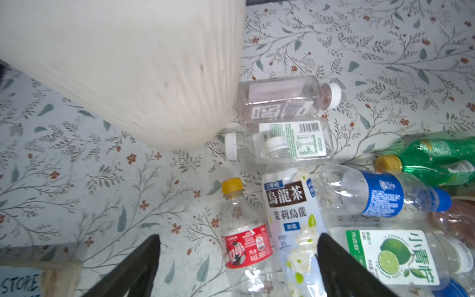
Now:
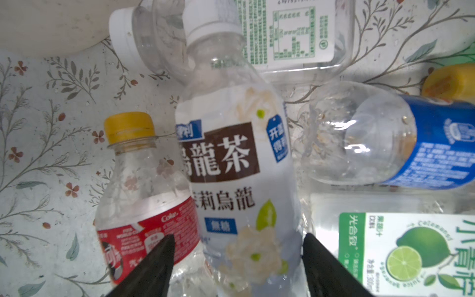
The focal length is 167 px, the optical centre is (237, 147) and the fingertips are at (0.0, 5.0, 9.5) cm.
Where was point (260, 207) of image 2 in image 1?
[309, 216]
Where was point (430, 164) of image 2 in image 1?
[379, 200]
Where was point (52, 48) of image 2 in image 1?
[180, 147]
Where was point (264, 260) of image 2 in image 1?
[313, 242]
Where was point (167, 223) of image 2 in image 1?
[263, 232]
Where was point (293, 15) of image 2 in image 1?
[305, 137]
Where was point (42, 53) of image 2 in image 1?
[172, 148]
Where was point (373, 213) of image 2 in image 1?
[363, 230]
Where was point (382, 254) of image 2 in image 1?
[374, 256]
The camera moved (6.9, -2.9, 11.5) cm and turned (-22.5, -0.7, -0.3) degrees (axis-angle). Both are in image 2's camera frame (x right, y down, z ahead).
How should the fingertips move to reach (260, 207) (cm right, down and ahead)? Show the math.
Match in image 1: (309, 216)
Lens distortion: small, but non-square pixels can throw off triangulation
Depth: about 7.4 cm
Right of the camera: about 1.0 cm
Down from the camera: about 2.5 cm
From the fingertips = (right, down, depth) - fingertips = (1.0, 2.5, 7.4) - (0.0, 5.0, 9.5) = (1.0, -2.5, -2.1) cm
Between the fingers? no
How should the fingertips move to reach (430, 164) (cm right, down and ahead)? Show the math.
Match in image 1: (379, 200)
Lens distortion: small
Without the rotation = (379, 200) rotated by (22.5, 0.7, 0.3) degrees = (376, 134)
Parallax in x = 376 - 430 = -54 px
Pixels from centre = 376 - 237 = 139 px
Depth = (focal length * move right - pixels from centre * move ahead) / parallax = (167 * 6.9 - 139 * 11.5) / (-54) = (1152.3 - 1598.5) / (-54) = -446.2 / (-54) = 8.3 cm
Right of the camera = (x - centre x) * depth / focal length = (430 - 237) * 8.3 / 167 = 9.6 cm
Down from the camera = (y - centre y) * depth / focal length = (164 - 147) * 8.3 / 167 = 0.8 cm
From the fingertips = (right, down, depth) - fingertips = (9.6, 0.8, 8.3) - (0.0, 5.0, 9.5) = (9.6, -4.2, -1.2) cm
Between the fingers? no
